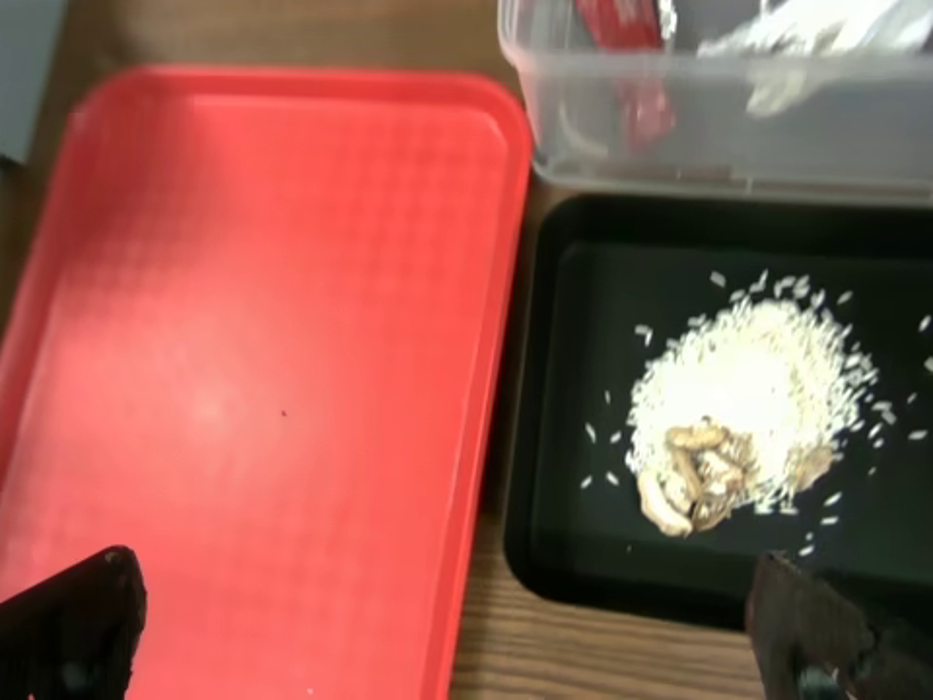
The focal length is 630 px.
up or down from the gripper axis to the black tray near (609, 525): down
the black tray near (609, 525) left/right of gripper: right
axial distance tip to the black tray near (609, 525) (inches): 6.6
